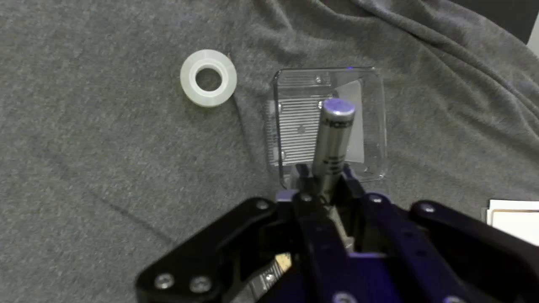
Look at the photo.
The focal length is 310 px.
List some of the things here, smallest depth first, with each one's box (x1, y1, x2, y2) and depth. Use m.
1. white tape roll: [180, 49, 237, 107]; 0.294 m
2. white card: [335, 80, 365, 163]; 0.324 m
3. clear plastic container: [265, 67, 387, 187]; 0.333 m
4. white card: [487, 199, 539, 246]; 0.418 m

